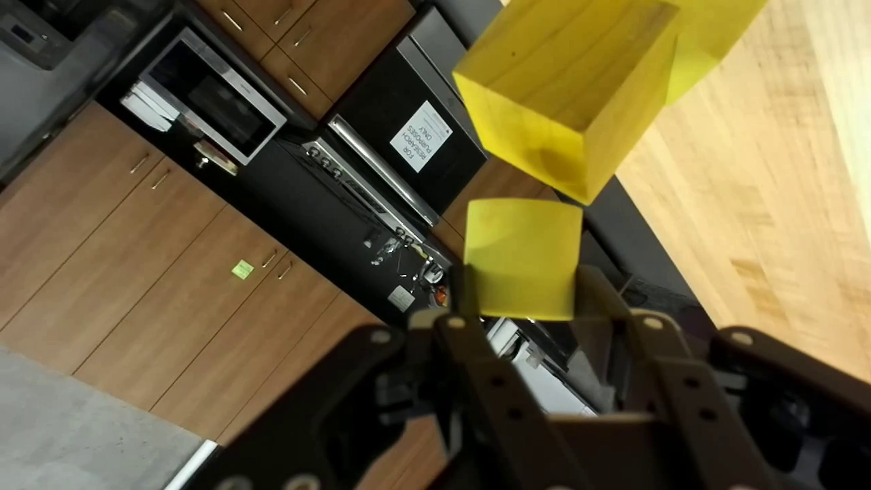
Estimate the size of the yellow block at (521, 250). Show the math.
Actual size ≈ 3.6 cm
Endpoints: (516, 317), (526, 200)
Size in the image = √((526 - 516)² + (317 - 200)²) = 117 px
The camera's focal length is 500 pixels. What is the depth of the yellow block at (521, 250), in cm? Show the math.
Depth = focal length × actual size / size in the image = 500 × 3.6 / 117 = 15.4 cm
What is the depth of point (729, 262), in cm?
43.0
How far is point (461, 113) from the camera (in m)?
2.640
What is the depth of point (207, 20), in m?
1.972
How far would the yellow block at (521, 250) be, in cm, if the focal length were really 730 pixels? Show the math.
Depth = focal length × actual size / size in the image = 730 × 3.6 / 117 = 22.5 cm
